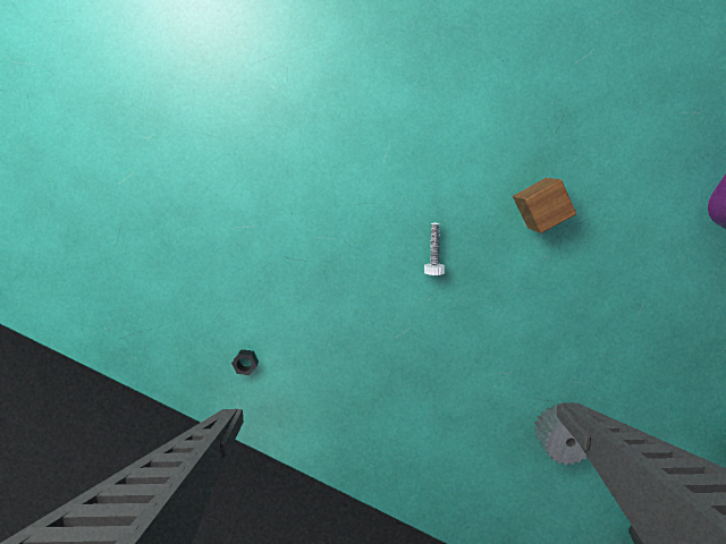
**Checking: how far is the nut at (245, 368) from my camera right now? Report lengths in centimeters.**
Close to 33 cm.

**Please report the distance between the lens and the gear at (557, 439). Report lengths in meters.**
I'd say 0.33 m.

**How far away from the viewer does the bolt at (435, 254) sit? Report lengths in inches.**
The camera is 12 in from the bolt at (435, 254).

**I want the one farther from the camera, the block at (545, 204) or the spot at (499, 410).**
The spot at (499, 410), I'd say.

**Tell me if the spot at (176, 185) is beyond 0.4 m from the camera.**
No

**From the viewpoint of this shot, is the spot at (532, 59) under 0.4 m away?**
Yes

